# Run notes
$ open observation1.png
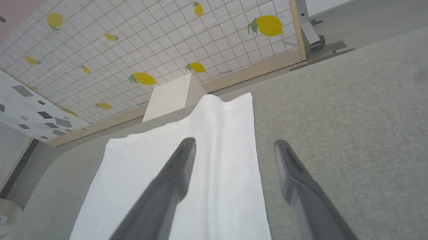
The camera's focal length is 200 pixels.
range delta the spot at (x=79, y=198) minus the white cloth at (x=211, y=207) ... 0.145 meters
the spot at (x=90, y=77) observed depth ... 0.971 meters
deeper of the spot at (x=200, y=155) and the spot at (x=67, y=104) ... the spot at (x=67, y=104)
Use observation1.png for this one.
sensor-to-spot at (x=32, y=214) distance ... 0.432 meters
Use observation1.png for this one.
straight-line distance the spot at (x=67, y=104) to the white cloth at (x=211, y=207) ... 1.235 meters
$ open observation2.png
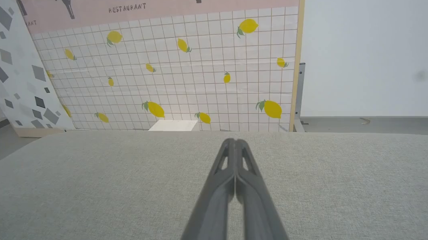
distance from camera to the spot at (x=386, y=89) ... 0.907 meters
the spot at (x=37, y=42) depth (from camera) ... 1.031 meters
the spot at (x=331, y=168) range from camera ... 0.296 meters
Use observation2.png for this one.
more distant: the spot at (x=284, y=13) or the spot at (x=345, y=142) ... the spot at (x=284, y=13)
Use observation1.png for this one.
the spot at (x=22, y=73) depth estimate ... 0.970 meters
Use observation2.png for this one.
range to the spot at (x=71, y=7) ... 0.907 meters
